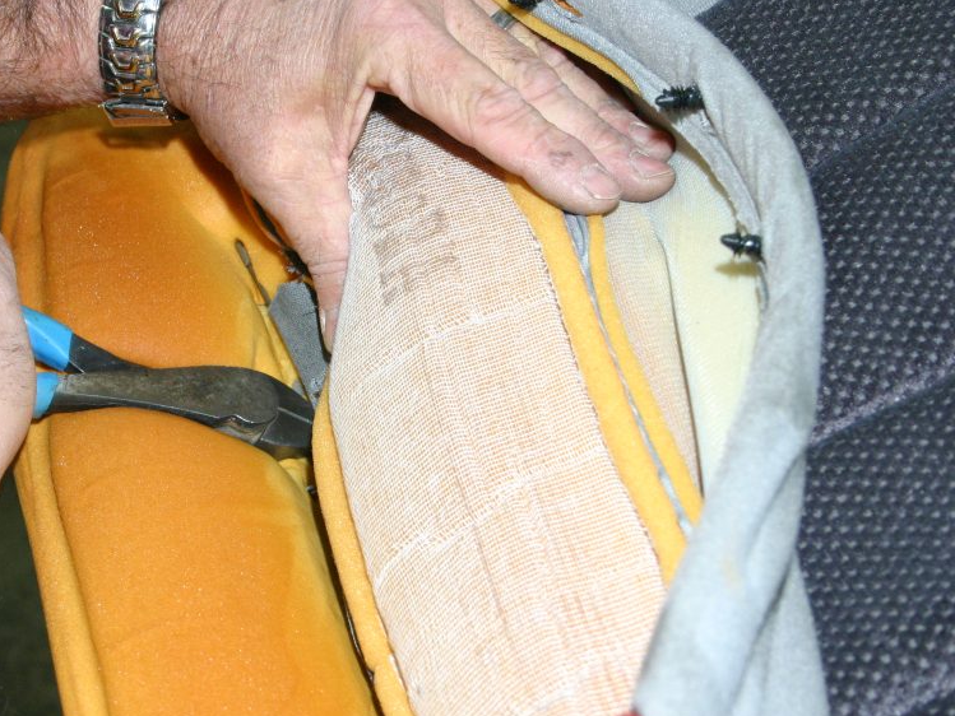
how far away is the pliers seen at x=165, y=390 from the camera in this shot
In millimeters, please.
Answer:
492
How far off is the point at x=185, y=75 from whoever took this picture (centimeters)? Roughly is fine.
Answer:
53
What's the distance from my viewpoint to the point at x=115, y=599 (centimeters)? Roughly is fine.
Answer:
46
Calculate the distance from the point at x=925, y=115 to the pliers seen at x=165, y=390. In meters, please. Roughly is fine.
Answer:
0.22
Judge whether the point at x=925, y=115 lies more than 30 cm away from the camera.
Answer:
yes
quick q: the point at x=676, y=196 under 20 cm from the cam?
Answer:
no
